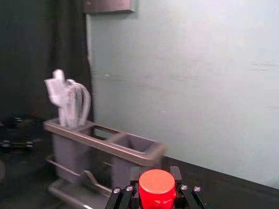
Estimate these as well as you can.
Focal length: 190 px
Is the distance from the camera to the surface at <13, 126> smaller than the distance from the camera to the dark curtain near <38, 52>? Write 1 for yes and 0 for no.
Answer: 1
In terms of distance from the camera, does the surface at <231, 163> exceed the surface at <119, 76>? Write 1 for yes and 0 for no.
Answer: 0
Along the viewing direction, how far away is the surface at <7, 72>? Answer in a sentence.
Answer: It's about 0.775 m away.
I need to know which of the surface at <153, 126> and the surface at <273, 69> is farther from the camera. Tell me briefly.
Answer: Probably the surface at <153, 126>.
